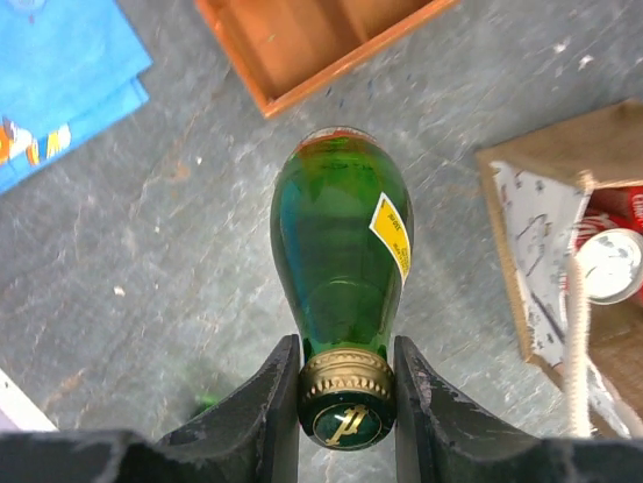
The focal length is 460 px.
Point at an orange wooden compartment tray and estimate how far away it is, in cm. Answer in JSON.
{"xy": [287, 47], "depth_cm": 35.4}
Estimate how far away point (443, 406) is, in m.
0.086
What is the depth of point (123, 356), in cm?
43.7
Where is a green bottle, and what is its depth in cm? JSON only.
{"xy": [342, 215], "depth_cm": 15.1}
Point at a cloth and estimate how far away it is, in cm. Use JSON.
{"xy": [61, 64], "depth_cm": 34.8}
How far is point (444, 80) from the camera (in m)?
0.371
